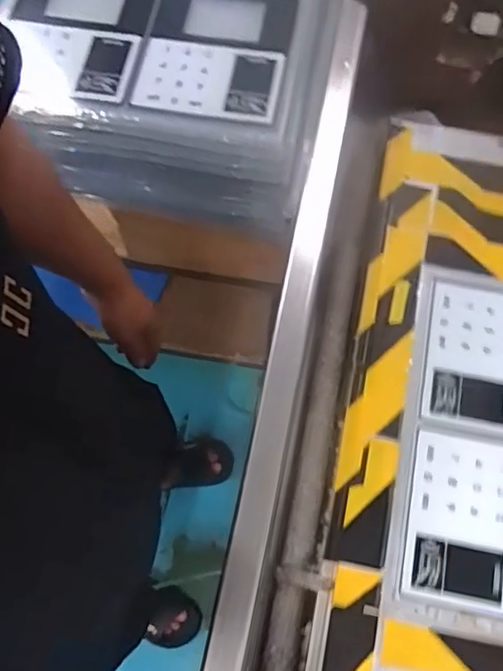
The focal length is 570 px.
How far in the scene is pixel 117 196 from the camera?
0.676 m

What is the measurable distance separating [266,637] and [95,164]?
19.94 inches

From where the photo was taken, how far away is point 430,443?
506 mm

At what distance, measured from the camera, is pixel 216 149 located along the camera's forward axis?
593mm

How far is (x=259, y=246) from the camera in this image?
83.2 centimetres

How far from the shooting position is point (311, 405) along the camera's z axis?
0.543 m

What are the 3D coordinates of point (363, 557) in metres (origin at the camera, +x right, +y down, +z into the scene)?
(0.096, 0.190, 0.468)

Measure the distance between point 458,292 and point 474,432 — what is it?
0.461ft

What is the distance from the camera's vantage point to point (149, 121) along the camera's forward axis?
1.937 ft

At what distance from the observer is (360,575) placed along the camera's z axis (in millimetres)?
460

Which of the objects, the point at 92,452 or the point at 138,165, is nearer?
the point at 92,452

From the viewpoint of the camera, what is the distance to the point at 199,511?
1.283 metres

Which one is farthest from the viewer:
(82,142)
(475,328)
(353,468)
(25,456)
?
(82,142)

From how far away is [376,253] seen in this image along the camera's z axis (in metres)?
0.574

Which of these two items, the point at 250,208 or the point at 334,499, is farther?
the point at 250,208

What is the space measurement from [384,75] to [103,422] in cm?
56.0

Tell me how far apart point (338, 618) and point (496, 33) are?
645 millimetres

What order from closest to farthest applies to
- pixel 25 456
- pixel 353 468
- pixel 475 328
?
pixel 25 456
pixel 353 468
pixel 475 328

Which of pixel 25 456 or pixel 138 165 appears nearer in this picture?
pixel 25 456

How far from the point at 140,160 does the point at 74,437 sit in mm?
316

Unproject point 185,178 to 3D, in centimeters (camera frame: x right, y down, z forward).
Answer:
(-7.1, -16.8, 63.3)

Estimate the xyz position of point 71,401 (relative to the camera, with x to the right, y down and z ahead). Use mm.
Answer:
(-143, 54, 450)

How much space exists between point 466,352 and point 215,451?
890 mm
